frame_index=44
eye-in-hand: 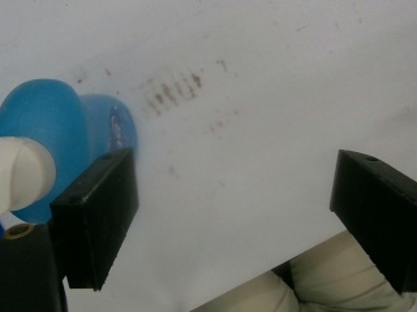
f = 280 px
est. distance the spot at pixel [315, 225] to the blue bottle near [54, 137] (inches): 12
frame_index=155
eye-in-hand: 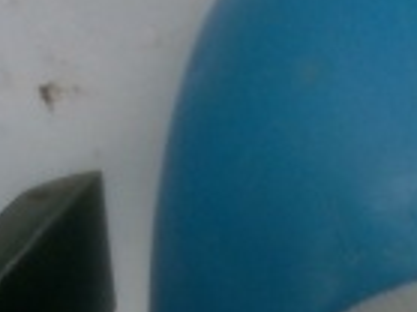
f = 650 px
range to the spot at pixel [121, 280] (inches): 9
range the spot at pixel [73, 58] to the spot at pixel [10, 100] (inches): 1
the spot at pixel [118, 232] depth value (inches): 9
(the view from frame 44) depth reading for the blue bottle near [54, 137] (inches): 6
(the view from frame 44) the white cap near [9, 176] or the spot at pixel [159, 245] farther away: spot at pixel [159, 245]
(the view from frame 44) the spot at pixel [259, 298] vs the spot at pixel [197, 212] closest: spot at pixel [197, 212]
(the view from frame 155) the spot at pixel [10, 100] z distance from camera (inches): 9
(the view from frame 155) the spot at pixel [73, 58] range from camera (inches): 9
